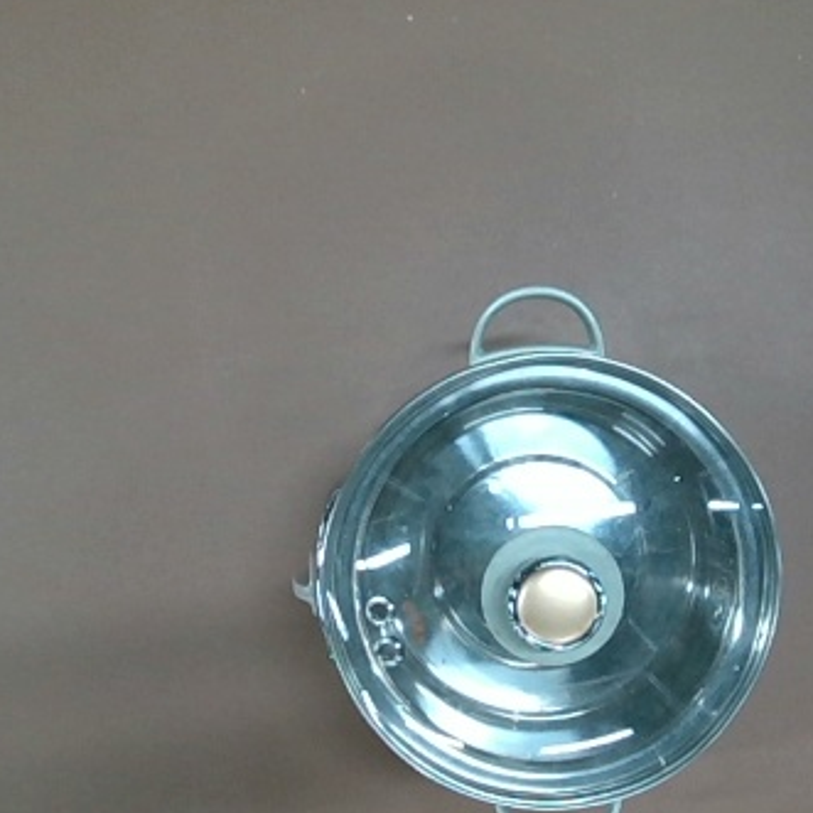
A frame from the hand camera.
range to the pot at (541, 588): 0.443 m
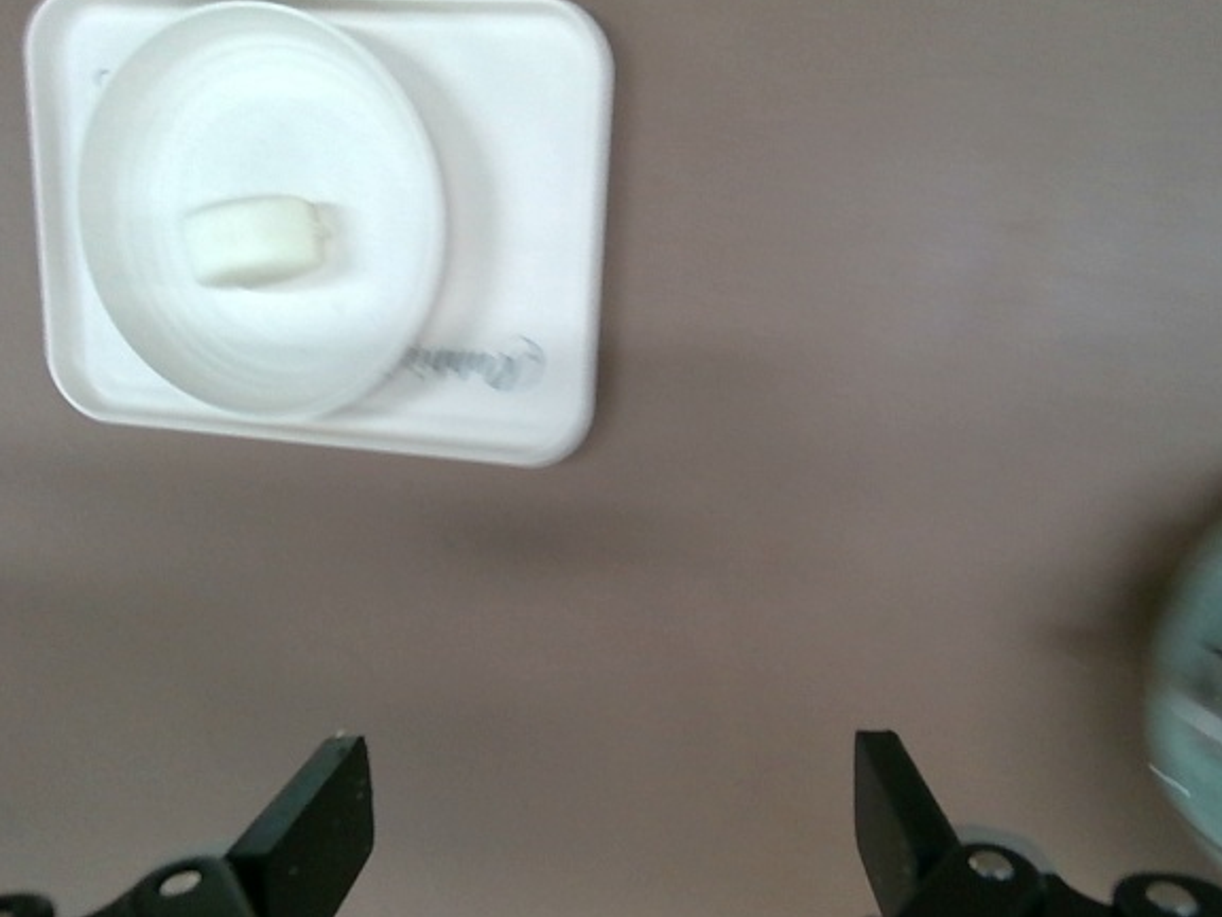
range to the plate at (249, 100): 0.410 m
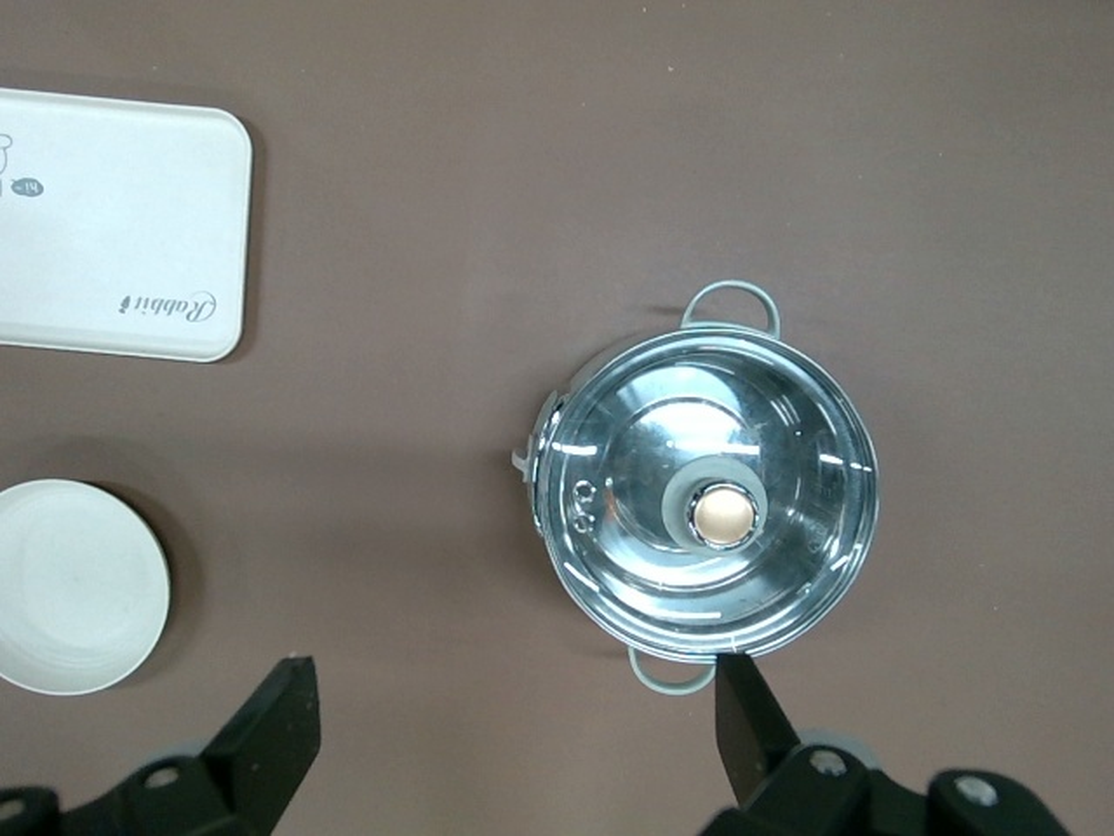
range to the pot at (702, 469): 0.440 m
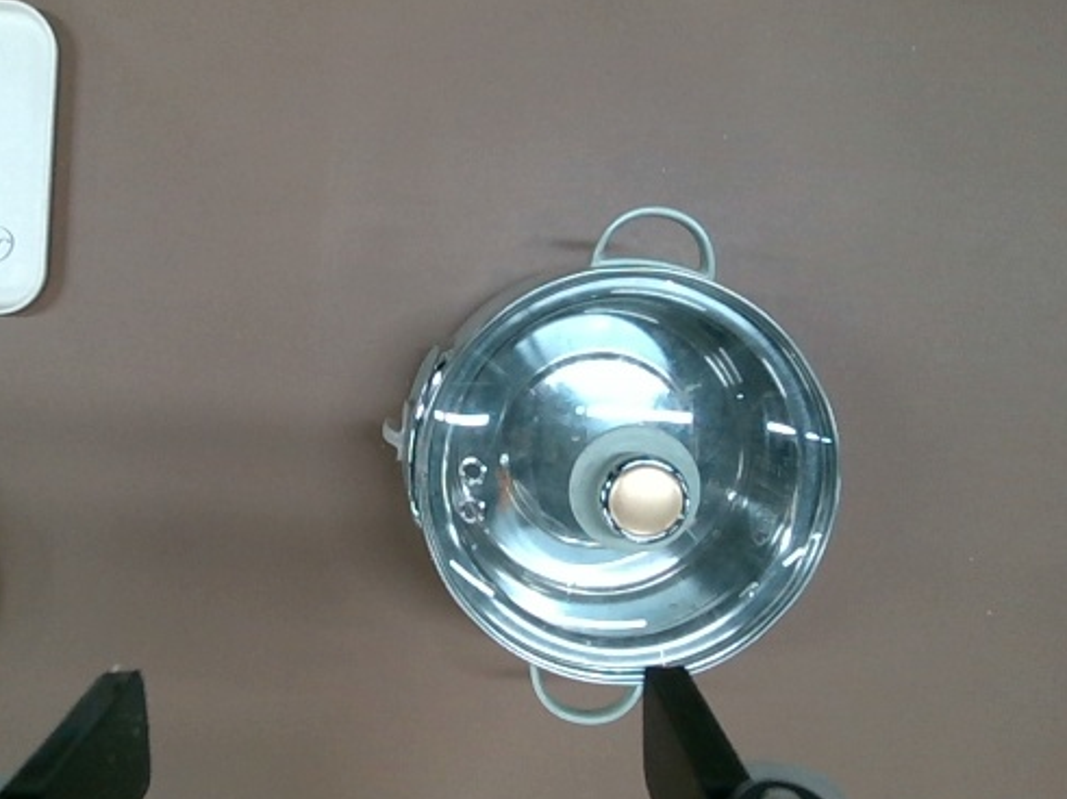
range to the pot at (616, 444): 0.442 m
